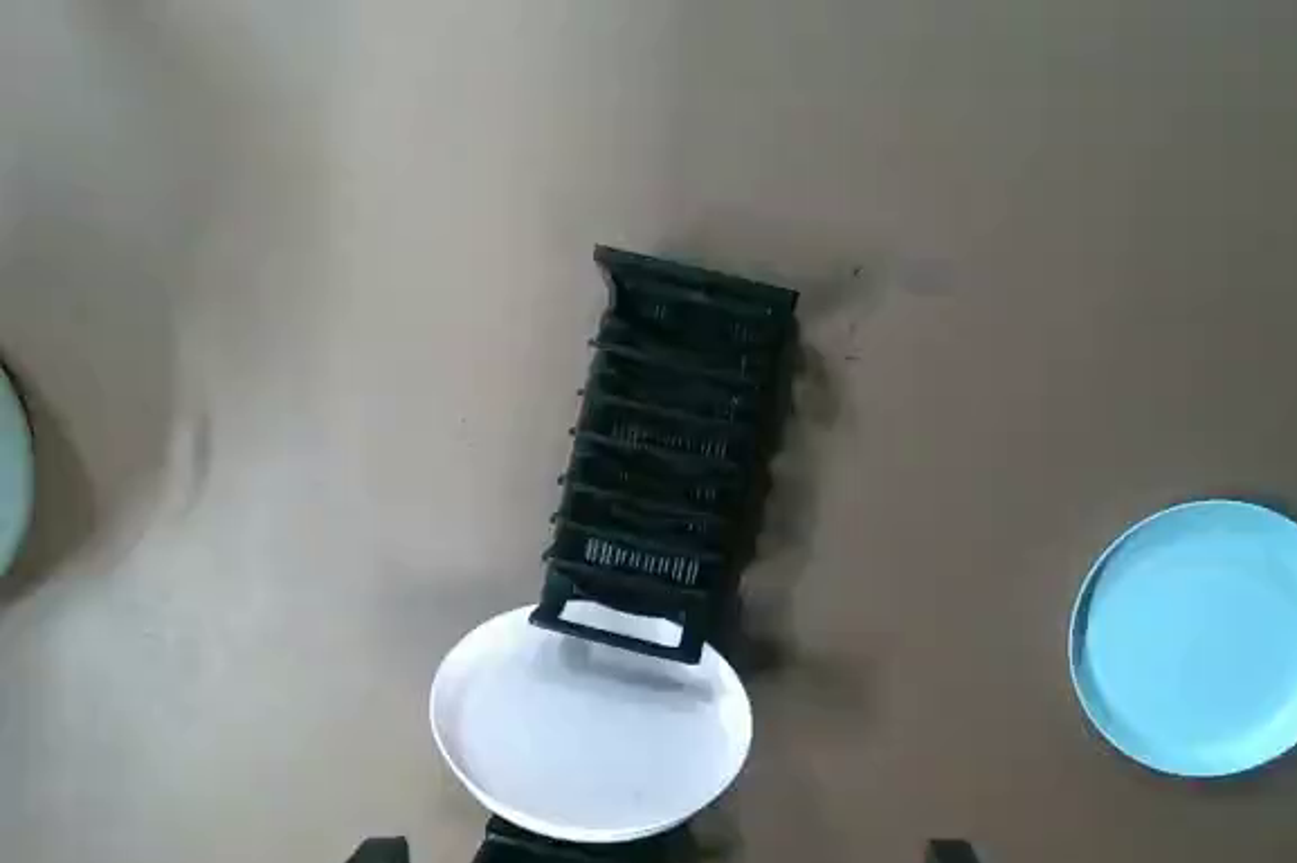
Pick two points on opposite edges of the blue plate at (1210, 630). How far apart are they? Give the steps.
Actual size ≈ 18.5 cm
Edges: (1211, 502), (1211, 776)
Apparent size = 776 - 502 = 274 px
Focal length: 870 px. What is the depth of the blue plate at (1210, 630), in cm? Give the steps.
Depth = focal length * actual size / apparent size = 870 * 18.5 / 274 = 58.7 cm
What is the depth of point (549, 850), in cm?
54.5
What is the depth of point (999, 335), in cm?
56.6
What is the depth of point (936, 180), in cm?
55.7
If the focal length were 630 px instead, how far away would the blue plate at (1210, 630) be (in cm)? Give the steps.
Depth = focal length * actual size / apparent size = 630 * 18.5 / 274 = 42.5 cm
